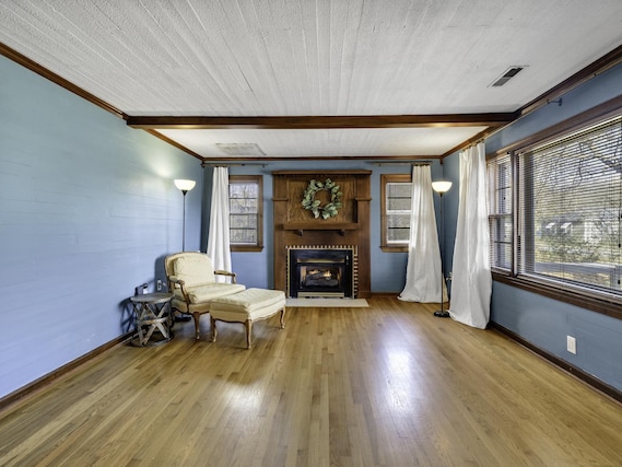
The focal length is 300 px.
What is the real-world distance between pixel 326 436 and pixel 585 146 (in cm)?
300

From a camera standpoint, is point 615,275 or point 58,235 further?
point 58,235

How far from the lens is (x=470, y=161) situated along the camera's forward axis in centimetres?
396

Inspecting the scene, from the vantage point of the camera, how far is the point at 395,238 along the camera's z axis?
212 inches

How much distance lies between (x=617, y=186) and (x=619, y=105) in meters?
0.58

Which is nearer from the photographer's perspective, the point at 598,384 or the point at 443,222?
the point at 598,384

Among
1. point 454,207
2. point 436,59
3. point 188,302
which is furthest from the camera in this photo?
point 454,207

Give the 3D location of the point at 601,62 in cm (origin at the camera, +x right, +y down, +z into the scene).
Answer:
(216, -126, 215)

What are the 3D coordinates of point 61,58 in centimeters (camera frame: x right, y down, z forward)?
(-186, -131, 230)

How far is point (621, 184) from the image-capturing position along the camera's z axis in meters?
2.13

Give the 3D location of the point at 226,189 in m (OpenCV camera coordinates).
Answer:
(-1.47, -0.77, 5.33)

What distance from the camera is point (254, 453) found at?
1660 mm

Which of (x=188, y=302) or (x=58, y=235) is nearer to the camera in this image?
(x=58, y=235)

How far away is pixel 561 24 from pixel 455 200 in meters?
3.13

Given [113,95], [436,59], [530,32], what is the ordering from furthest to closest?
[113,95] > [436,59] > [530,32]

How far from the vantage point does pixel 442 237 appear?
17.2ft

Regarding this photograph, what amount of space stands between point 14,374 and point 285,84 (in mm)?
3040

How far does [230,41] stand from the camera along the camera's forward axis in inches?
80.9

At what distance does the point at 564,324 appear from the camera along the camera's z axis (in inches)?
102

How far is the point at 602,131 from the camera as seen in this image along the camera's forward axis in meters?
2.27

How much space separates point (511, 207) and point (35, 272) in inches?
181

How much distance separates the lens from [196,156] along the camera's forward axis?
17.1 ft

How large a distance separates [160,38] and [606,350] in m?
3.91
